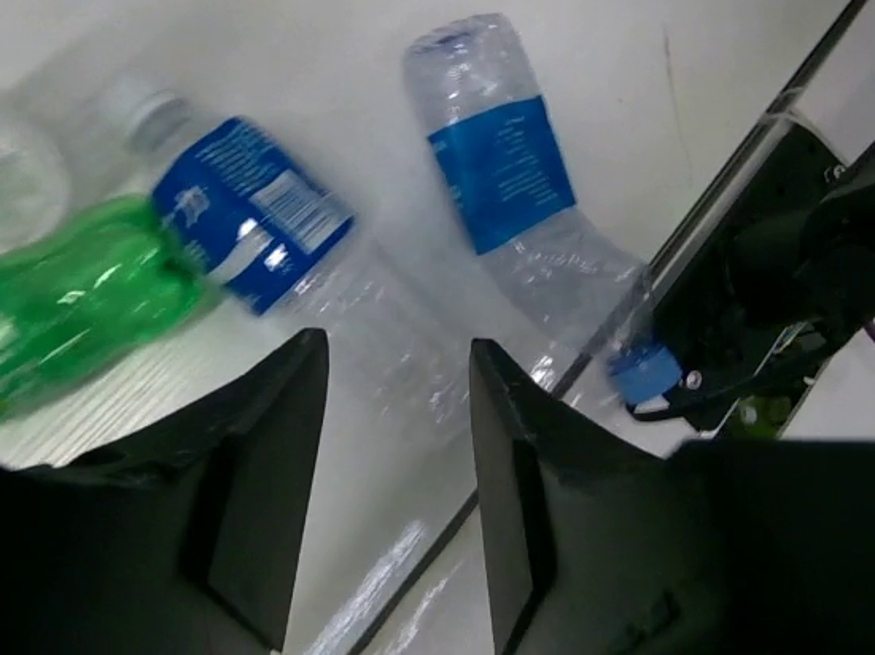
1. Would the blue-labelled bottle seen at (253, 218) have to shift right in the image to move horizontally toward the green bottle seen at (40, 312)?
no
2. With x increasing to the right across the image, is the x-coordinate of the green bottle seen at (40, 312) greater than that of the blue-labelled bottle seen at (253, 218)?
no
